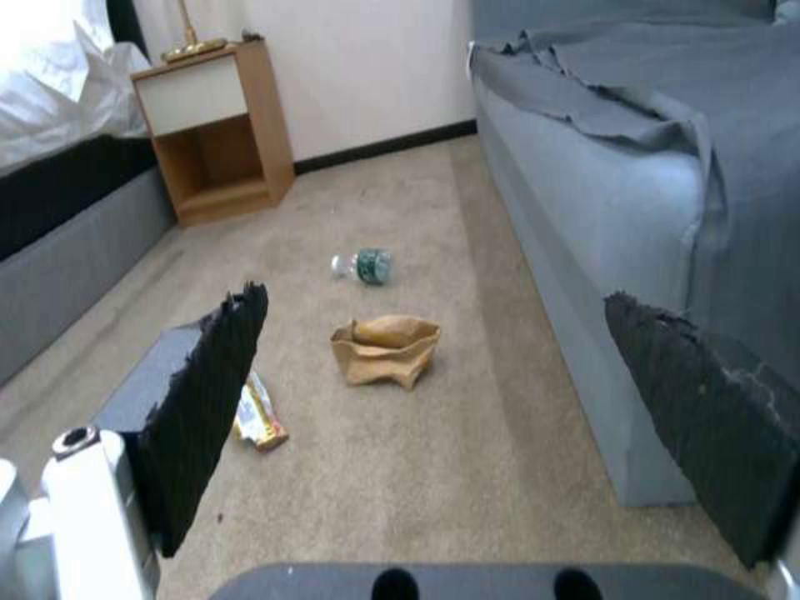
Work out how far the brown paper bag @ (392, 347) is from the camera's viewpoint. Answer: 70.6cm.
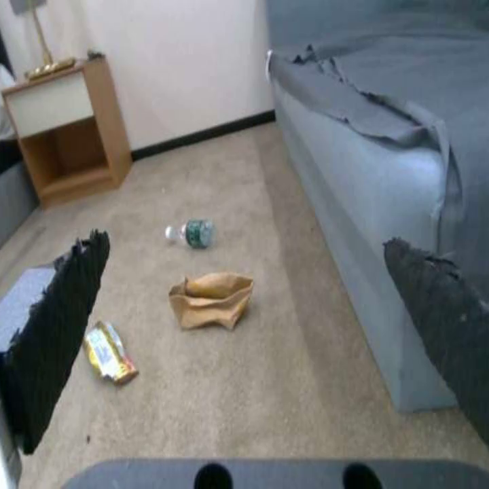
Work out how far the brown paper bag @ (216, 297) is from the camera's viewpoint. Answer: 74.1cm.
